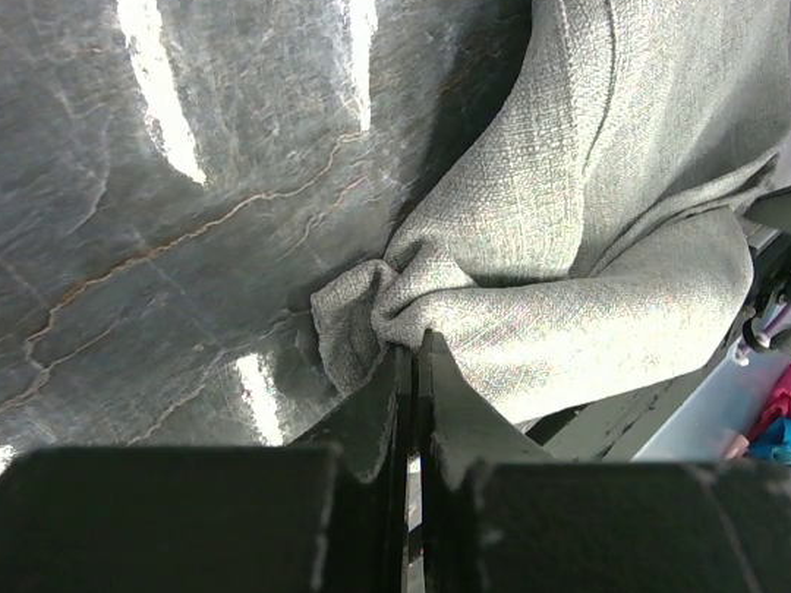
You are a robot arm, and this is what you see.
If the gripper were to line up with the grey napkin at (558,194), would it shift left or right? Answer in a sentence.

In the photo, the grey napkin at (558,194) is found to the right of the gripper.

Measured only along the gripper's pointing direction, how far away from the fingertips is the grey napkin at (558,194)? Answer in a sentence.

The approach depth from the fingertips to the grey napkin at (558,194) is about 0.029 meters.

